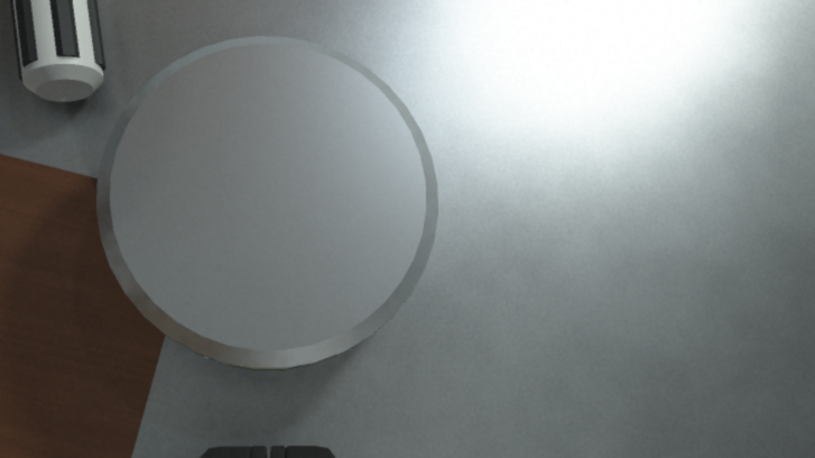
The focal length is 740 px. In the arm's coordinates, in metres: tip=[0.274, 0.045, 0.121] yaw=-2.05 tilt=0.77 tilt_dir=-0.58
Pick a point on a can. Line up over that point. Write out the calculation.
Can: at (267, 202)
Going straight down, the gripper lands at: (268, 423)
Error right in the image ≈ 0.000 m
Error up in the image ≈ 0.055 m
Image right, in the arm's axes = (cos(yaw), sin(yaw)) = (cos(-2.05), sin(-2.05)) = (-0.461, -0.887)
Image up, in the arm's axes = (-sin(yaw), cos(yaw)) = (0.887, -0.461)
Move = error right × image right + error up × image up = 0.000 × (-0.461, -0.887) + 0.055 × (0.887, -0.461) = (0.049, -0.025) m
Goal = tip + move = (0.274, 0.045) + (0.049, -0.025) = (0.323, 0.020) m
Distance to move = √(0.049² + (-0.025)²) = 0.055 m
Lined up already (within 0.02 m)? 0.055 ≥ 0.02, so no
